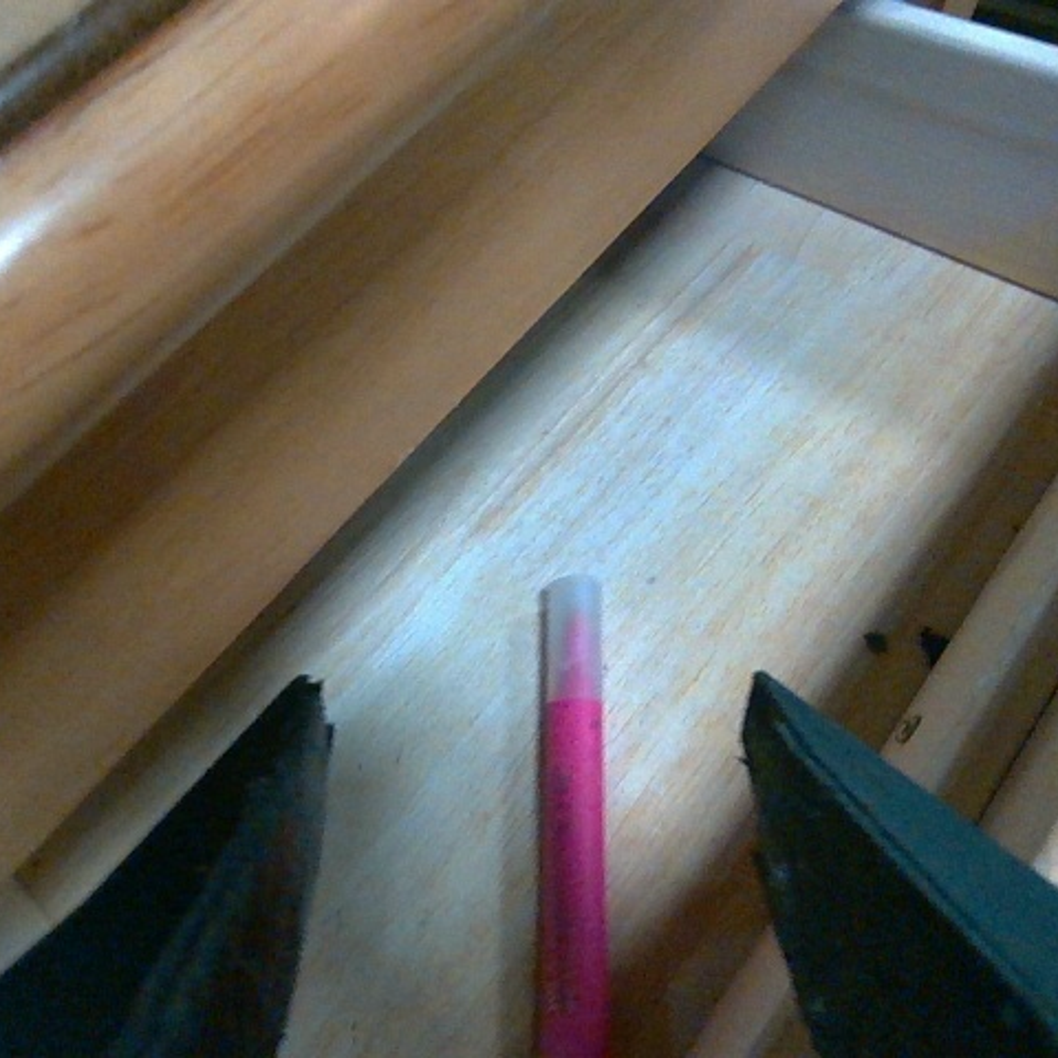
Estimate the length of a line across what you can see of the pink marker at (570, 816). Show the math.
Actual span ≈ 1.7 cm
Opposite edges: (538, 816), (605, 816)
Apparent span = 605 - 538 = 67 px
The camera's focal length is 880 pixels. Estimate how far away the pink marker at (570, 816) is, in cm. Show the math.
Distance from the camera = focal length × actual span / apparent span = 880 × 1.7 / 67 = 22.3 cm
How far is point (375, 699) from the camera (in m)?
0.256
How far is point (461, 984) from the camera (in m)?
0.215
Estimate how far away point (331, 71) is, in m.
0.076
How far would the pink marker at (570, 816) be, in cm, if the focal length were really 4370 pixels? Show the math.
Distance from the camera = focal length × actual span / apparent span = 4370 × 1.7 / 67 = 110.9 cm
